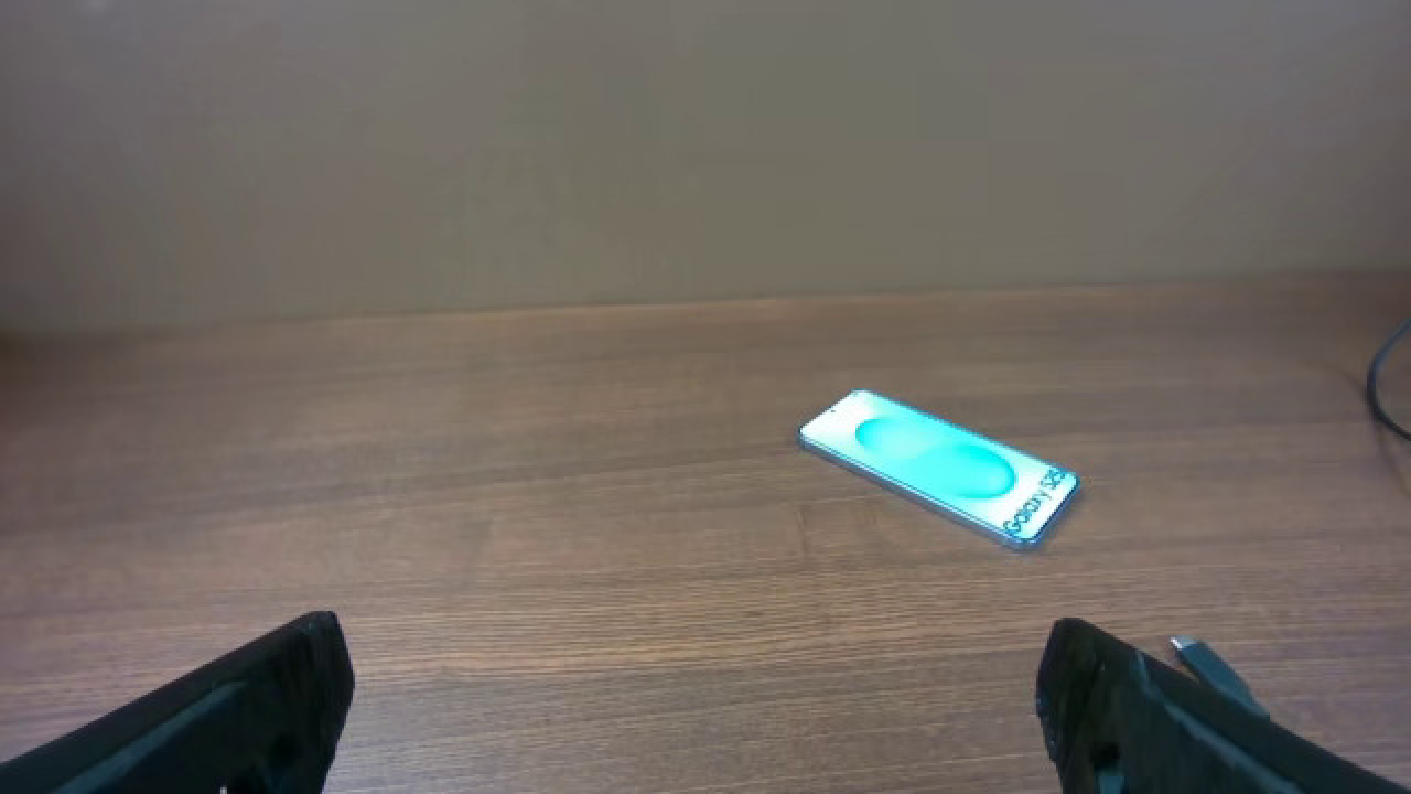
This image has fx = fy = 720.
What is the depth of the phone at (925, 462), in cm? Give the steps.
True size ≈ 14.4 cm
Edge pixels: (815, 419), (1057, 515)
Apparent size = √((1057 − 815)² + (515 − 419)²) = 260 px
Depth = focal length × true size ÷ apparent size = 720 × 14.4 ÷ 260 = 39.9 cm
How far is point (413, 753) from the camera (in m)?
0.264
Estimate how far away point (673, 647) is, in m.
0.304
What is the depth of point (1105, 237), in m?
0.617
